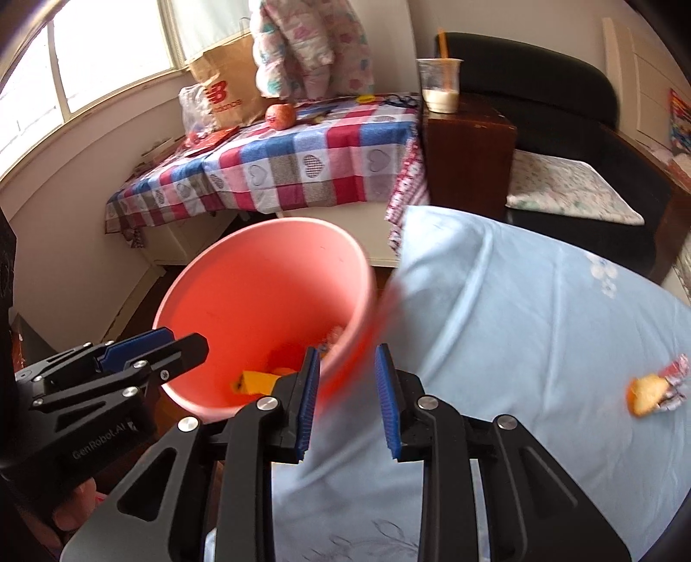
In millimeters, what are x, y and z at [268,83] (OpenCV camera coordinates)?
(-222, -574, 573)

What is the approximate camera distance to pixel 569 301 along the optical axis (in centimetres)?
19.3

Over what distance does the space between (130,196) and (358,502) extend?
1.17m

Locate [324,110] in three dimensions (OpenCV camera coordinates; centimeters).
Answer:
(-6.5, -52.6, 68.0)

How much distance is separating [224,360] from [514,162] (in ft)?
2.67

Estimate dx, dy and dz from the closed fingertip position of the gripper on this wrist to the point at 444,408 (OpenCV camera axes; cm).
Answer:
(3.0, 0.2, -5.6)

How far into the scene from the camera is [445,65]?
1.169 feet

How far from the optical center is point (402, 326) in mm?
210

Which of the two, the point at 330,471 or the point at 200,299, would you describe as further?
the point at 200,299

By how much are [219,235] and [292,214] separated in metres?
0.61

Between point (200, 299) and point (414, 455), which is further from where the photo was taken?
point (200, 299)

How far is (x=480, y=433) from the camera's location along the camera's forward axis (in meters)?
0.07

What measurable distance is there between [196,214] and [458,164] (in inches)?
30.76

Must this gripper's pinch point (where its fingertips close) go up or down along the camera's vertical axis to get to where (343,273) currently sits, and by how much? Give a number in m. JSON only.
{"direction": "up", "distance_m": 0.049}

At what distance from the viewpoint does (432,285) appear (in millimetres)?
231

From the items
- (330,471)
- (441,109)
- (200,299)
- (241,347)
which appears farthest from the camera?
(441,109)

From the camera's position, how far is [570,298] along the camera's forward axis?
7.65 inches

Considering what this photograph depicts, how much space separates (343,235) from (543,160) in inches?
29.79

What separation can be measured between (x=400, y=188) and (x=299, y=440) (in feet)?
1.75

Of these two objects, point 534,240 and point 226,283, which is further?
point 226,283

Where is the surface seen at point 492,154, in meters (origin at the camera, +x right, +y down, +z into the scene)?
(0.280, -0.248, 0.409)

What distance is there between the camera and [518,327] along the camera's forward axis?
0.19m

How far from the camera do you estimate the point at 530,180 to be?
1.642ft

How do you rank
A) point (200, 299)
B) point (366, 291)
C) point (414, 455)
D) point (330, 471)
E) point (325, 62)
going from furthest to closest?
point (325, 62) > point (200, 299) > point (366, 291) > point (330, 471) > point (414, 455)

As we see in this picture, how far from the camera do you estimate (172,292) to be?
25.3 centimetres

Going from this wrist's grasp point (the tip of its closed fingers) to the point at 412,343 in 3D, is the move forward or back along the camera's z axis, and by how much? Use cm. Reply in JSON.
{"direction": "forward", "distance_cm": 7.3}

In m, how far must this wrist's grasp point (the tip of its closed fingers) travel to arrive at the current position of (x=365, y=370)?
0.07
